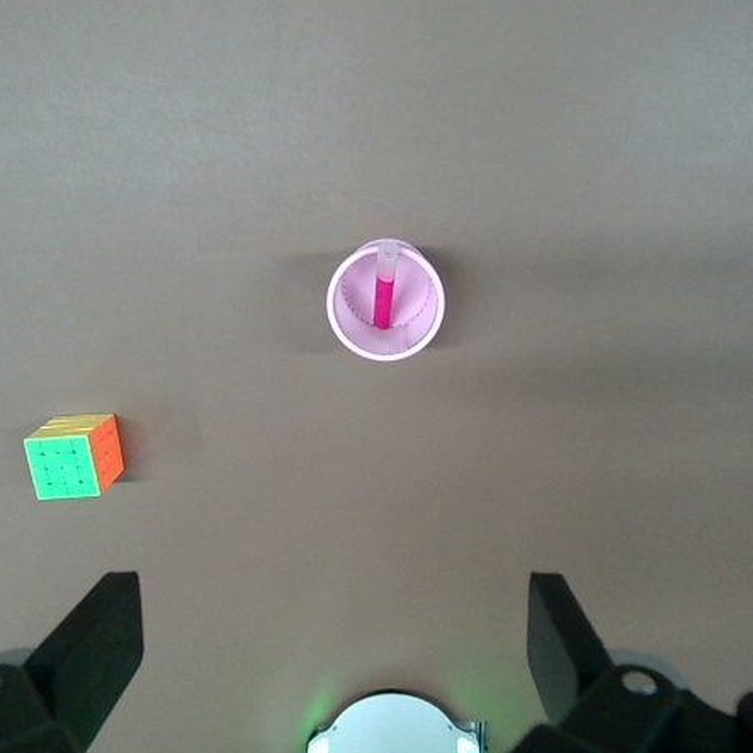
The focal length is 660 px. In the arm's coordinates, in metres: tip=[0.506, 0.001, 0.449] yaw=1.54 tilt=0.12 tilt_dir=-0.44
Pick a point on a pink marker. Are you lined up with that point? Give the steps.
Pink marker: pixel (383, 303)
Going straight down, the gripper lands at: (385, 350)
Error right in the image ≈ -0.003 m
Error up in the image ≈ 0.034 m
Image right, in the arm's axes = (cos(yaw), sin(yaw)) = (cos(1.54), sin(1.54)) = (0.031, 1.000)
Image up, in the arm's axes = (-sin(yaw), cos(yaw)) = (-1.000, 0.031)
Move = error right × image right + error up × image up = -0.003 × (0.031, 1.000) + 0.034 × (-1.000, 0.031) = (-0.034, -0.002) m
Target = tip + move = (0.506, 0.001) + (-0.034, -0.002) = (0.472, -0.001) m
Distance to move = √((-0.034)² + (-0.002)²) = 0.034 m
Lined up (within 0.02 m)? 0.034 ≥ 0.02, so no
